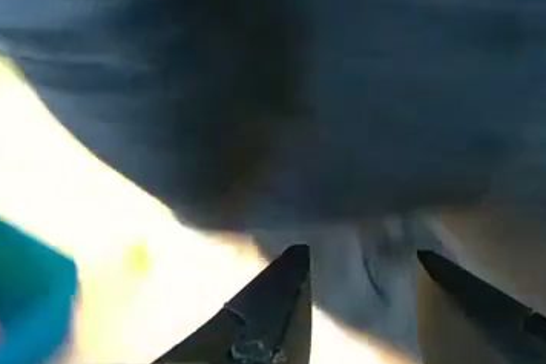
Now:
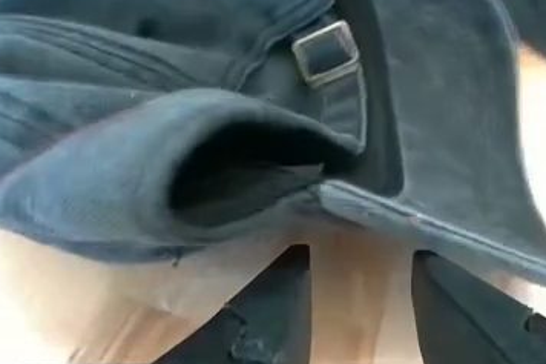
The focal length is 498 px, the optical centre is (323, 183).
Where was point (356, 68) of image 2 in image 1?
out of view
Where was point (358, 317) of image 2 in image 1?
out of view
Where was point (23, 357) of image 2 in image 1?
out of view
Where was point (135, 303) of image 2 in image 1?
out of view
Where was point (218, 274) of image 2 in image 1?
out of view
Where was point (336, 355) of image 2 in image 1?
out of view
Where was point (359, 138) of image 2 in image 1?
out of view
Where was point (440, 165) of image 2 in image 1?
out of view
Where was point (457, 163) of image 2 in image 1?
out of view
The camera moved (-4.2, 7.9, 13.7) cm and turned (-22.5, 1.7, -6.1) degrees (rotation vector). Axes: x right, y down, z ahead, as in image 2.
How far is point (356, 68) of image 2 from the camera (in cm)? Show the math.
Same point in image 1: out of view, so can't triangulate
Estimated depth: about 18.6 cm
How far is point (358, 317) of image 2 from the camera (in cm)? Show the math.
Same point in image 1: out of view, so can't triangulate
Estimated depth: about 16.4 cm
